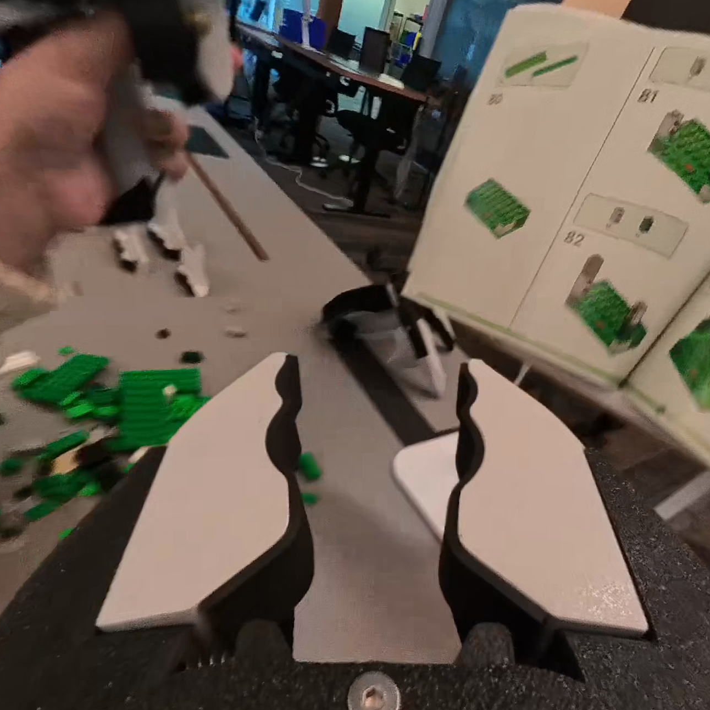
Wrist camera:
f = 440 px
Q1. Which is at less depth: the worktop located at x=353, y=581 or the surface at x=683, y=472?
A1. The worktop located at x=353, y=581 is closest.

Q2. Which is at less depth: the surface at x=294, y=81 or the surface at x=188, y=441?
A2. The surface at x=188, y=441 is closest.

Q3. Which is at less depth: the surface at x=540, y=387 or the surface at x=417, y=345?
A3. The surface at x=417, y=345 is closest.

Q4. What's the depth of the surface at x=600, y=60 in this frame? [m]
A4. Close to 0.259 m.

Q5. What distance separates the surface at x=563, y=380 from the camera? [m]
A5. Maybe 0.282 m.

Q6. What is the Euclidean distance between the surface at x=683, y=472 and the surface at x=417, y=345? [m]
A6. About 1.921 m.

